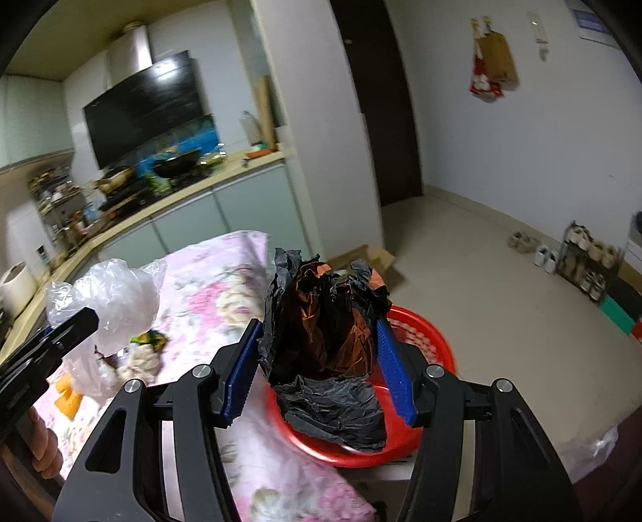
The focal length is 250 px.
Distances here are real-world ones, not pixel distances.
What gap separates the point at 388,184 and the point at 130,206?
204.4cm

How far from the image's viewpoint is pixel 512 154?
1.160 meters

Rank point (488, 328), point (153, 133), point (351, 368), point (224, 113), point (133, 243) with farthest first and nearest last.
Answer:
point (224, 113), point (153, 133), point (133, 243), point (488, 328), point (351, 368)

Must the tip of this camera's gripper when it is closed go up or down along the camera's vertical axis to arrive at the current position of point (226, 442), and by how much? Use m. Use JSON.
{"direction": "down", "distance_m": 0.134}

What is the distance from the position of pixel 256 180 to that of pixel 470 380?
1300 millimetres

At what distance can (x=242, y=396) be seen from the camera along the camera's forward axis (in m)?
0.075

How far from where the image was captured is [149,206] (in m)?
1.020

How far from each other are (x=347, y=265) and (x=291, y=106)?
2.496 ft

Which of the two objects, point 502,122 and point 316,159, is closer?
point 316,159

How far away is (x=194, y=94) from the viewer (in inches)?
44.57

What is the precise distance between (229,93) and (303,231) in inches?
43.37

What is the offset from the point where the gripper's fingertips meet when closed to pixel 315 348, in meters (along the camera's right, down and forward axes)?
(-0.002, -0.003, -0.035)

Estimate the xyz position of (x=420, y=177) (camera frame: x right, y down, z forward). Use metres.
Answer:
(0.994, -0.845, 2.172)

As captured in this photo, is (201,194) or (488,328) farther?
(201,194)

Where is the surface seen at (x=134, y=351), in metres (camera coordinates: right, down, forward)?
(-0.250, 0.118, 0.250)

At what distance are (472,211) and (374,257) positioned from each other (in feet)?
4.120

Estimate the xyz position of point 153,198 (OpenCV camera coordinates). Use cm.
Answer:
(-94.0, -37.3, 114.5)

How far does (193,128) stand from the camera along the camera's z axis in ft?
4.352

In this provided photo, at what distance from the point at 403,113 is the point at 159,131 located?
1952mm

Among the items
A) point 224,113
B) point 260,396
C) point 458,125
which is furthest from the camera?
point 458,125

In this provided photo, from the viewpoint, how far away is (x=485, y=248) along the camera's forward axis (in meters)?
1.336

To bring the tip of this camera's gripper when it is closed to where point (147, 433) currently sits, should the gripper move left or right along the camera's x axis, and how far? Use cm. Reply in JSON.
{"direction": "left", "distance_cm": 5.1}

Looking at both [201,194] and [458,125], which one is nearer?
[201,194]

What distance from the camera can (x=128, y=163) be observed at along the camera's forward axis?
122.9 cm

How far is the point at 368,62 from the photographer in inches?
58.87

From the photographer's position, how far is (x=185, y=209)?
42.25 inches

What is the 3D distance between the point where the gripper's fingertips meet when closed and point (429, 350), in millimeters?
199
